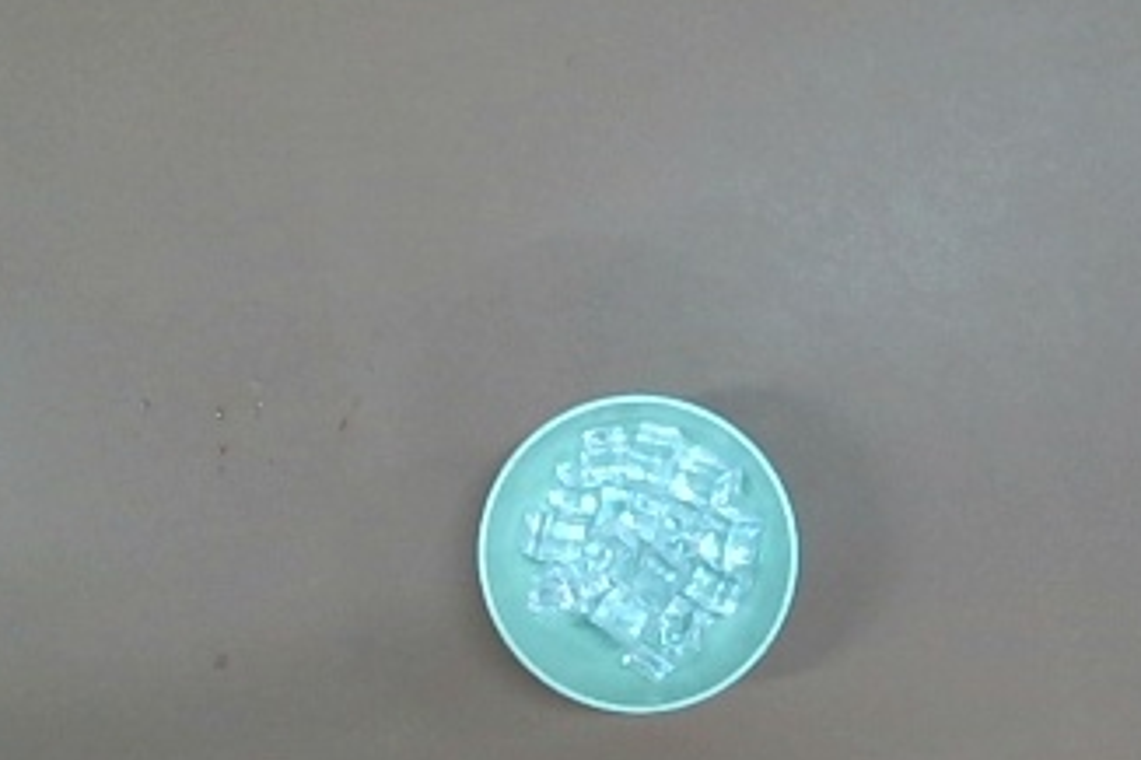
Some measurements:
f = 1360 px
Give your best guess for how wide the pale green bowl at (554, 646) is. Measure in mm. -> 136 mm
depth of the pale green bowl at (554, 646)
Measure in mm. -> 595 mm
